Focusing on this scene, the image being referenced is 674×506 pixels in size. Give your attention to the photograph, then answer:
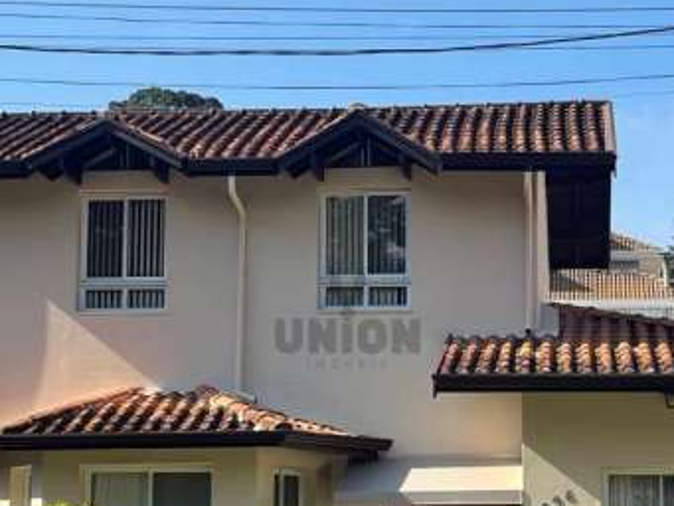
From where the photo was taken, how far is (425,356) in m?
24.9

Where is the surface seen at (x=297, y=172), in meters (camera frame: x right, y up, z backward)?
(-0.65, 1.31, -25.34)

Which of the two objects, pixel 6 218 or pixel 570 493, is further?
pixel 6 218

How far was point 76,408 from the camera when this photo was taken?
79.9 feet

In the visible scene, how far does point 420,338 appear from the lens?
24.9 meters

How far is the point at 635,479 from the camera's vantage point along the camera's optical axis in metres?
22.6

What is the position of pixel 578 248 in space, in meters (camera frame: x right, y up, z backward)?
(4.99, 0.10, -32.06)

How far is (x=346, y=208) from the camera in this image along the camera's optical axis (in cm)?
2570

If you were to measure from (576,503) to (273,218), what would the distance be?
7022 millimetres

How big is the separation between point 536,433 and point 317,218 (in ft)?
18.0

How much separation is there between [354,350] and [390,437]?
5.02 ft

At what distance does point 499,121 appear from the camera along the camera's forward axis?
26706mm

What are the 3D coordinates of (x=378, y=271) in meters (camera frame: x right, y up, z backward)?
(0.68, -0.31, -25.38)

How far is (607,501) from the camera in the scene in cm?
2248

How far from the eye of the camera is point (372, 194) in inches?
1008

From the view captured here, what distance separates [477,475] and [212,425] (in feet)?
13.5

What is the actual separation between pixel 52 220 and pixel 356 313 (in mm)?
5489

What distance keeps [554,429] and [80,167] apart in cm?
920

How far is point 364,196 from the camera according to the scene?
25608 mm
